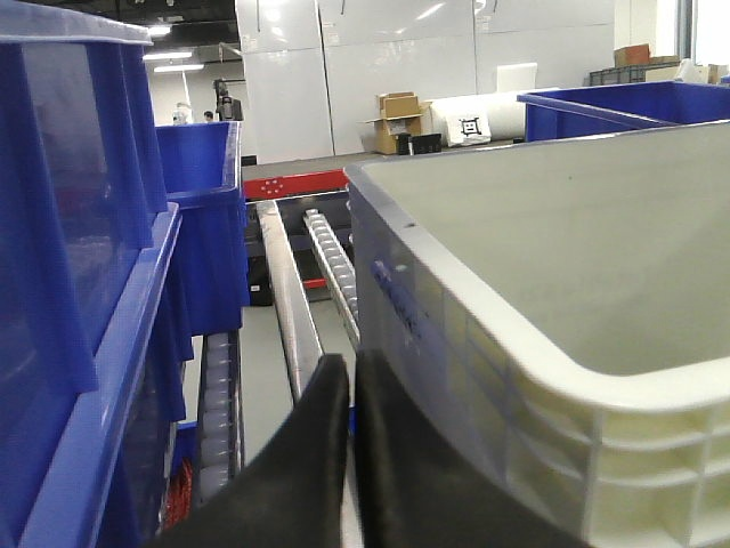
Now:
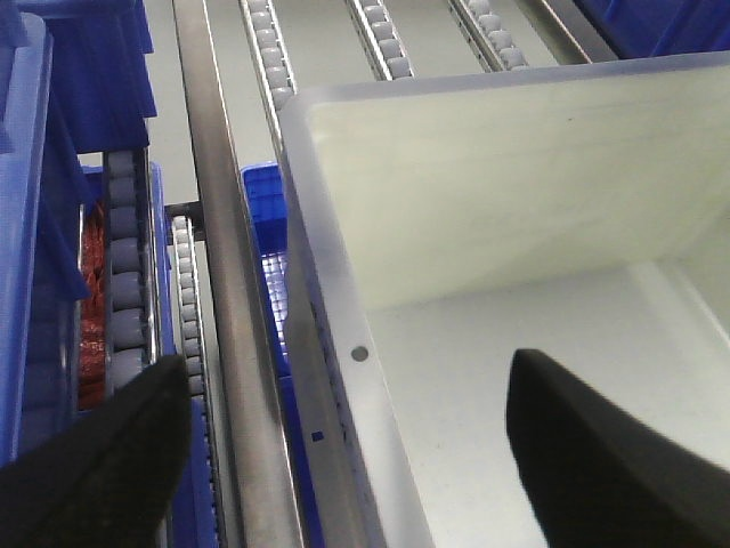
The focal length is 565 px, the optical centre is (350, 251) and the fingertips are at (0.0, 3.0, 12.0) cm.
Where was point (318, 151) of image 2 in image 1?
[375, 181]
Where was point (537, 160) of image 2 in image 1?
[554, 217]
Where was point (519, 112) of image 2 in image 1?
[524, 170]
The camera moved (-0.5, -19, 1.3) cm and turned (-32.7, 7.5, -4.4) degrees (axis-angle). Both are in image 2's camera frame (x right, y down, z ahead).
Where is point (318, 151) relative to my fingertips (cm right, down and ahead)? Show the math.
Same point in image 1: (375, 181)
Lens distortion: small
With the camera's turn undone = (375, 181) rotated by (32.7, -7.5, 4.4) degrees = (317, -220)
Shift in y = -220 - 151 = -371 px
Pixels from centre = -220 - 251 = -471 px
Depth = (focal length · move down - pixels from centre · move ahead) / shift = (565 · (-19) - (-471) · 1.3) / (-371) = (-10735 - (-612.3)) / (-371) = -10122.7 / (-371) = 27.3 cm
Right of the camera = (x - centre x) · depth / focal length = (318 - 350) · 27.3 / 565 = -1.5 cm
Down from the camera = (y - centre y) · depth / focal length = (151 - 251) · 27.3 / 565 = -4.8 cm
Offset = (right, down, depth) - fingertips = (-1.5, -4.8, 27.3) - (0.0, 3.0, 12.0) = (-1.5, -7.8, 15.3) cm
Would the fingertips close on that exact spot? no
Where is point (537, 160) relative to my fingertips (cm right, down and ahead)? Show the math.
Same point in image 1: (554, 217)
Lens distortion: small
With the camera's turn undone = (554, 217) rotated by (32.7, -7.5, 4.4) degrees = (523, -133)
Shift in y = -133 - 160 = -293 px
Pixels from centre = -133 - 251 = -384 px
Depth = (focal length · move down - pixels from centre · move ahead) / shift = (565 · (-19) - (-384) · 1.3) / (-293) = (-10735 - (-499.2)) / (-293) = -10235.8 / (-293) = 34.9 cm
Right of the camera = (x - centre x) · depth / focal length = (537 - 350) · 34.9 / 565 = 11.6 cm
Down from the camera = (y - centre y) · depth / focal length = (160 - 251) · 34.9 / 565 = -5.6 cm
Offset = (right, down, depth) - fingertips = (11.6, -5.6, 34.9) - (0.0, 3.0, 12.0) = (11.6, -8.6, 22.9) cm
Would the fingertips close on that exact spot? no
